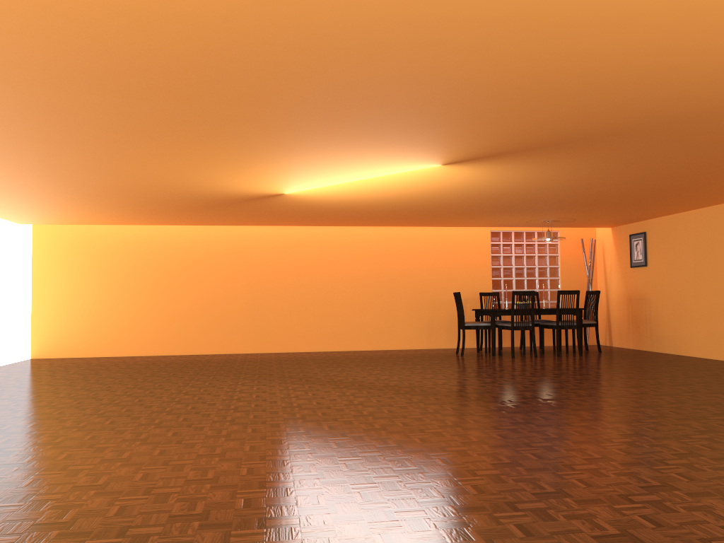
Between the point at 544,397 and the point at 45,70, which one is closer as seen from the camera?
the point at 45,70

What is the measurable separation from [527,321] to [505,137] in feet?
16.1

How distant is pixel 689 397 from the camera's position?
4368 millimetres

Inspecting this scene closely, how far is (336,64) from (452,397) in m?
2.66

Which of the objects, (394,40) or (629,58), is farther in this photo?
(629,58)

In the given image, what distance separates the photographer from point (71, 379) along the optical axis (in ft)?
19.4

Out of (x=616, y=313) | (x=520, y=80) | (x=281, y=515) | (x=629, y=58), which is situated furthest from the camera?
(x=616, y=313)

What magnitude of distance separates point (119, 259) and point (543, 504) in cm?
745

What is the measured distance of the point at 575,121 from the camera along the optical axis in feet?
11.8

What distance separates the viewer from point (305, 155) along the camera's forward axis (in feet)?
14.3

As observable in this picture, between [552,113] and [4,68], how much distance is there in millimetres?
2680

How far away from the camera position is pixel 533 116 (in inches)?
137

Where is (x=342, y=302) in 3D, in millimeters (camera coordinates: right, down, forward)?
(-275, 445, 8860)

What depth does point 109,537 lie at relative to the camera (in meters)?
1.89

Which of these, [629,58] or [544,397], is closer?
[629,58]

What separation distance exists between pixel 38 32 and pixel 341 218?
215 inches

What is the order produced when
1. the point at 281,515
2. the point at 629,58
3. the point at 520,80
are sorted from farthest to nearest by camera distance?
the point at 520,80 > the point at 629,58 > the point at 281,515

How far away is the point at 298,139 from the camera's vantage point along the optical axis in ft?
12.9

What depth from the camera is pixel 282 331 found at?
8.71 m

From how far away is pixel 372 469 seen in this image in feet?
8.55

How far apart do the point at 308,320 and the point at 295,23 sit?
22.0 ft

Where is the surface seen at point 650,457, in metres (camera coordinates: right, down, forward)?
(1.26, 0.82, 2.75)

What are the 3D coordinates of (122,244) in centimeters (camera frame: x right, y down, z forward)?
(-322, -36, 845)
